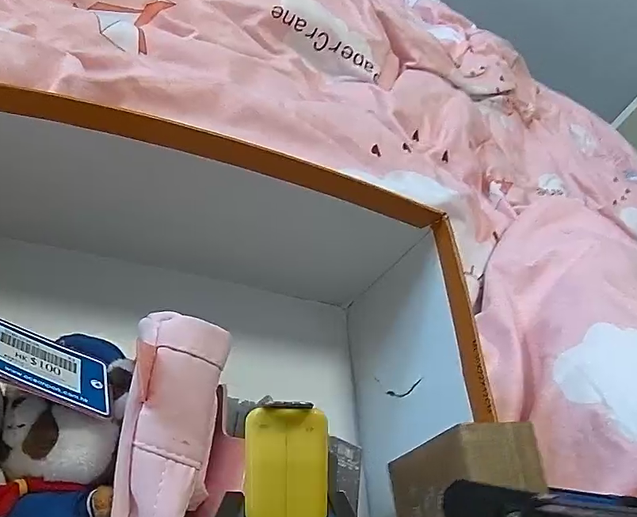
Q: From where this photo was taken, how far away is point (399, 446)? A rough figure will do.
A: 33 centimetres
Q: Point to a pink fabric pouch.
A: (171, 424)
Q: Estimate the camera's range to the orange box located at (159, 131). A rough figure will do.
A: 27 centimetres
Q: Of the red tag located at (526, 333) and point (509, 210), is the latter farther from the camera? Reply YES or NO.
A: can't see any red tag
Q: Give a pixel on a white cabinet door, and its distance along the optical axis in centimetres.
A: not found
